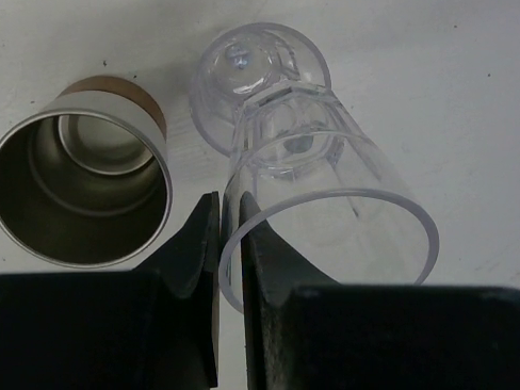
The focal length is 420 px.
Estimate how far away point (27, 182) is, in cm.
20.7
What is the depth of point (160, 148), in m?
0.18
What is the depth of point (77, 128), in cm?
25.4
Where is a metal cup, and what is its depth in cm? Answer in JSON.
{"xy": [79, 188], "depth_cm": 24.4}
